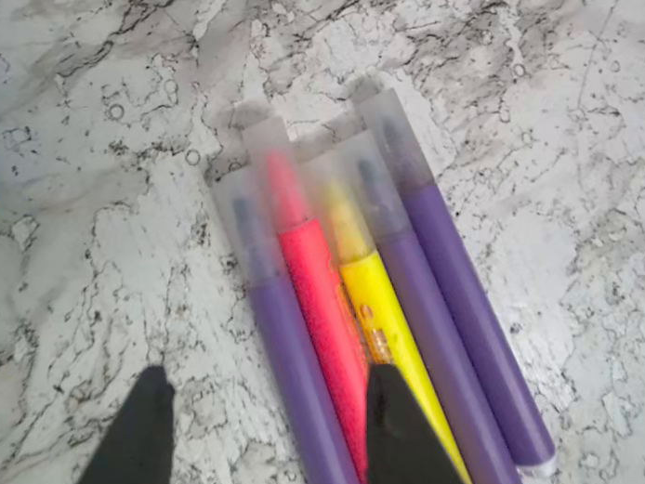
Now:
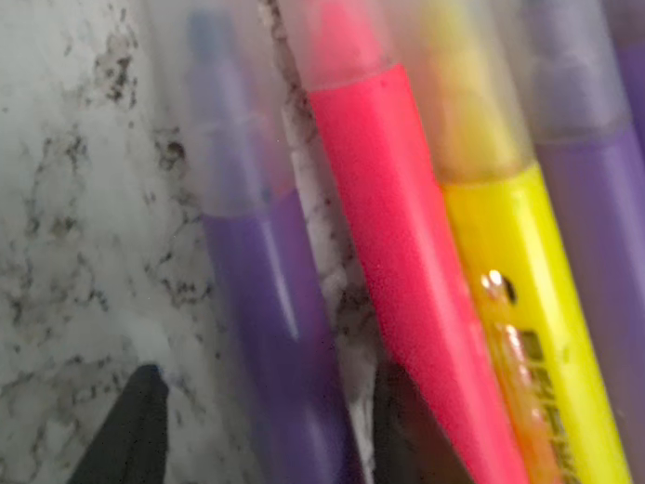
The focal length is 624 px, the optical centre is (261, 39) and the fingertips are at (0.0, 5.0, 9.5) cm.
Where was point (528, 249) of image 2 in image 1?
[376, 290]
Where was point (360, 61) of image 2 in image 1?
[295, 219]
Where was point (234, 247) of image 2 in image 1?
[264, 301]
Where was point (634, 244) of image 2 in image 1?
[420, 283]
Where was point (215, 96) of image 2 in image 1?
[250, 233]
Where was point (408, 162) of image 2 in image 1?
[320, 261]
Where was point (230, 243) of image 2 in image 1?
[262, 300]
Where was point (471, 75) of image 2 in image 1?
[345, 216]
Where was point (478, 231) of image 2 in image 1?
[354, 285]
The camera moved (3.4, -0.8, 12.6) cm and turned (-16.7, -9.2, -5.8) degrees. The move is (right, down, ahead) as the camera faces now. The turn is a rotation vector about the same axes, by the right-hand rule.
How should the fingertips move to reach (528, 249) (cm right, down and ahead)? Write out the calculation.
Match in image 1: (376, 290)
Lens distortion: small, but non-square pixels can throw off triangulation
Depth ~ 9.0 cm
Right of the camera ~ 3.8 cm
Down from the camera ~ 2.8 cm
From the fingertips = (right, down, depth) - fingertips = (3.8, 2.8, 9.0) - (0.0, 5.0, 9.5) = (3.8, -2.2, -0.5) cm
Would closing now pinch that exact spot? no
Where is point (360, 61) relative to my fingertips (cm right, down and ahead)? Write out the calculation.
Match in image 1: (295, 219)
Lens distortion: small, but non-square pixels can throw off triangulation
Depth ~ 9.0 cm
Right of the camera = (x - centre x) * depth / focal length = (360 - 261) * 9.0 / 624 = 1.4 cm
Down from the camera = (y - centre y) * depth / focal length = (61 - 39) * 9.0 / 624 = 0.3 cm
From the fingertips = (right, down, depth) - fingertips = (1.4, 0.3, 9.0) - (0.0, 5.0, 9.5) = (1.4, -4.7, -0.5) cm
Would closing now pinch that exact spot? no
